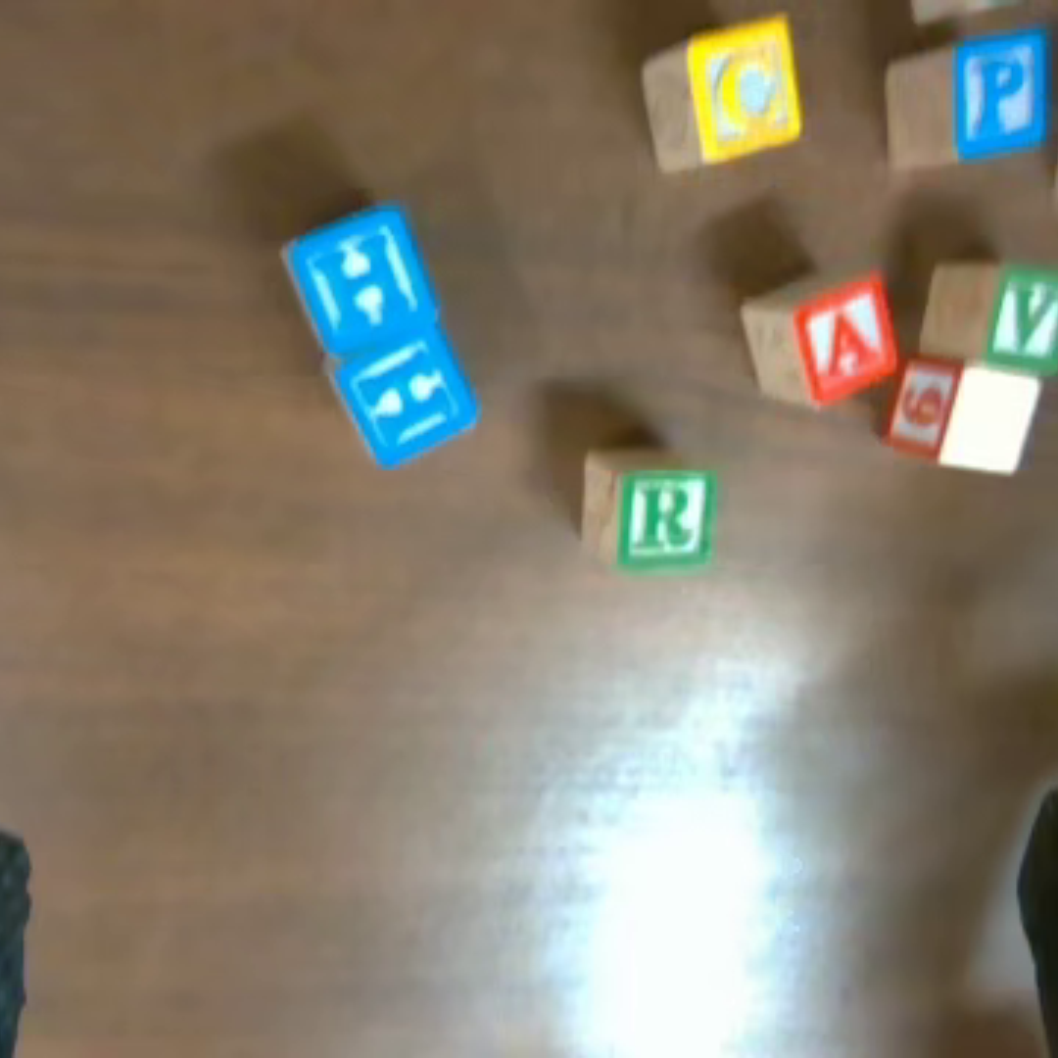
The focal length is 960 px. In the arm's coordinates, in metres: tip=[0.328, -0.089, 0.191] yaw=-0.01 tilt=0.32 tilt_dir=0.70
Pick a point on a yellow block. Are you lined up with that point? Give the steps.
Yellow block: pixel (745, 92)
Going straight down, the gripper lands at: (323, 481)
Gap right in the image: about 0.115 m
Gap up in the image: about 0.110 m
Image right, in the arm's axes = (cos(yaw), sin(yaw)) = (cos(-0.01), sin(-0.01)) = (1.000, -0.010)
Image up, in the arm's axes = (-sin(yaw), cos(yaw)) = (0.010, 1.000)
Move = gap right * image right + gap up * image up = 0.115 * (1.000, -0.010) + 0.110 * (0.010, 1.000) = (0.116, 0.109) m
Target = tip + move = (0.328, -0.089) + (0.116, 0.109) = (0.444, 0.020) m
Distance to move = sqrt(0.116^2 + 0.109^2) = 0.159 m
Lined up (within 0.02 m)? 0.159 >= 0.02, so no
